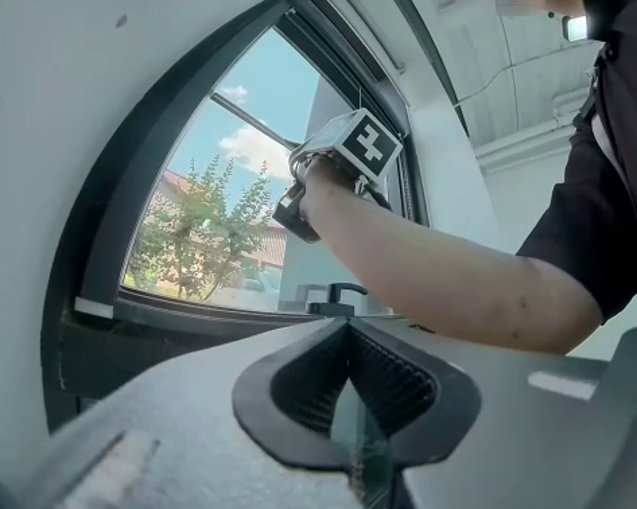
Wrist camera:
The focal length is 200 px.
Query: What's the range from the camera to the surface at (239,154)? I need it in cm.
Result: 36.1
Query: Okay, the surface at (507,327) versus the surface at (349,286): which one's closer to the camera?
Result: surface at (507,327)
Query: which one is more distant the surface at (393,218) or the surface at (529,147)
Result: surface at (529,147)
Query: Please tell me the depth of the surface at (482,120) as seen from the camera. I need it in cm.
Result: 133.7
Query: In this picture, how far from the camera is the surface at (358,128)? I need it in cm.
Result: 18.1
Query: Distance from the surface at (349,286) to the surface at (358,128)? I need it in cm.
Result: 30.3
